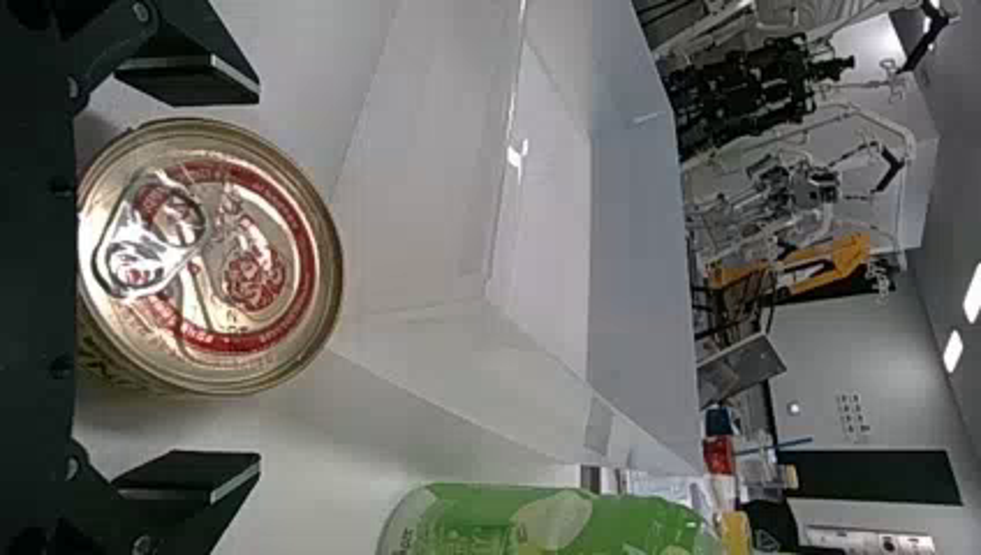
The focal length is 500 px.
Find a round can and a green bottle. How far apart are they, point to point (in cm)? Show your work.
Round can: at (214, 260), depth ≈ 13.7 cm
Green bottle: at (454, 519), depth ≈ 19.7 cm
Gap across the image ≈ 11.7 cm
Depth gap = 19.7 − 13.7 = 6.0 cm
Distance = √(gap across the image² + depth gap²) = √(11.7² + 6.0²) = 13.1 cm
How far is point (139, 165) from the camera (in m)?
0.124
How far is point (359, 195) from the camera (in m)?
0.203
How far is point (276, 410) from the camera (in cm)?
17.6
